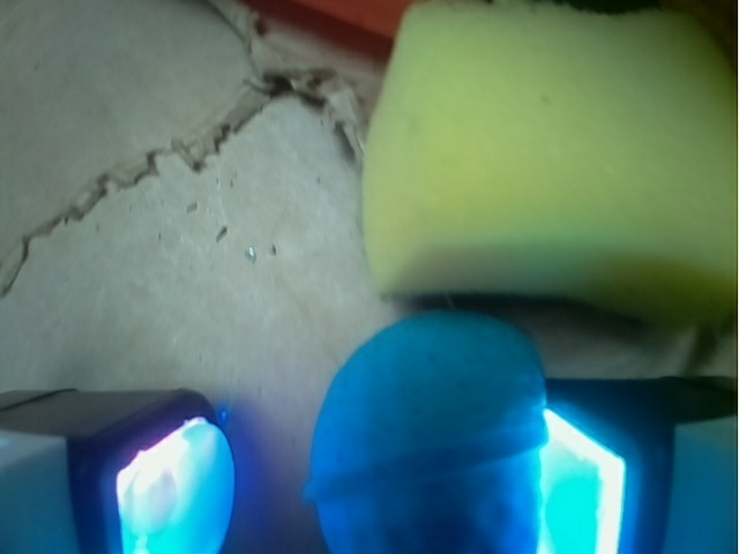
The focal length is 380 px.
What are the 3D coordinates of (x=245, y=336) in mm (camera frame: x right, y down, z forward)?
(-18, 9, 64)

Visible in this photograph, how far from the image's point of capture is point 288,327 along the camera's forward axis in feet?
0.211

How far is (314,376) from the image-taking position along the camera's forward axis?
0.063 metres

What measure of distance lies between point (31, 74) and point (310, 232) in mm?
73

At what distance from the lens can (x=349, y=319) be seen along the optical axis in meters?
0.064

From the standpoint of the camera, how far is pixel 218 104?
7.2 centimetres

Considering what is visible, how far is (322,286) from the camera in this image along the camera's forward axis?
6.5 centimetres

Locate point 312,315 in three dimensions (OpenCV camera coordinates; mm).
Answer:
(-7, 6, 65)

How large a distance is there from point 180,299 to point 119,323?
1.2 centimetres

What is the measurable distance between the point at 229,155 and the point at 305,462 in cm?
5.6

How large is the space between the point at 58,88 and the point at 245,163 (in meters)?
0.046

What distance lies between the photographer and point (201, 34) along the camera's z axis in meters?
0.074

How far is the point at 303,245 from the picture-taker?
0.067 metres

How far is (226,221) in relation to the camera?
0.068 meters

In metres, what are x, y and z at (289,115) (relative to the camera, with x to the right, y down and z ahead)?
(-0.012, -0.031, 0.071)

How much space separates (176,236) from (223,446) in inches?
1.46

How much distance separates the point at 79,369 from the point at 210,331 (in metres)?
0.025

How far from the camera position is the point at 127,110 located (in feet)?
0.236
